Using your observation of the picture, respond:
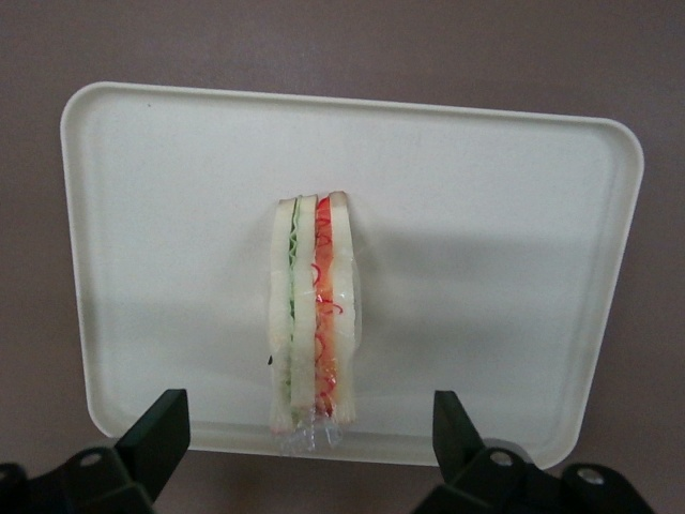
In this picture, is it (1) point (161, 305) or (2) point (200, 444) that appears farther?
(2) point (200, 444)

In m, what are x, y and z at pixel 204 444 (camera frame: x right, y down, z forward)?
(-0.111, 0.145, 0.328)

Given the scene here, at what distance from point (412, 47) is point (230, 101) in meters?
0.121

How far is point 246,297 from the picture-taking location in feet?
0.993

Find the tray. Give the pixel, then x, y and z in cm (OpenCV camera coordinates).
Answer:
[492,269], at (10.5, 0.5, 29.4)

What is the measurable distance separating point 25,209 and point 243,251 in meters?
0.156

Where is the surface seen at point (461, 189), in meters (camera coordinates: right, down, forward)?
(0.079, -0.050, 0.281)

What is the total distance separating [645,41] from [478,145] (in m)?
0.117

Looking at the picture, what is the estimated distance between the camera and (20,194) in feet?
0.943

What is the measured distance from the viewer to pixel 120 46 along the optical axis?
26.4cm

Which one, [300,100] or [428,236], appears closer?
[300,100]

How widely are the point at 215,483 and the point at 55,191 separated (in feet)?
0.846

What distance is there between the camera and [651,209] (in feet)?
0.927

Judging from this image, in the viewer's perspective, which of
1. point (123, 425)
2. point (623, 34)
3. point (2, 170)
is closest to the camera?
point (623, 34)

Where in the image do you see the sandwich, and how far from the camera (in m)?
(311, 322), 0.226 m

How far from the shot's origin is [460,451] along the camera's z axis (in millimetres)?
113

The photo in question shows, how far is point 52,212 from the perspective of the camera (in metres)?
0.290

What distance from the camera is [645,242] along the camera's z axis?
0.945 ft

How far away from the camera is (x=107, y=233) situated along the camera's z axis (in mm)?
293
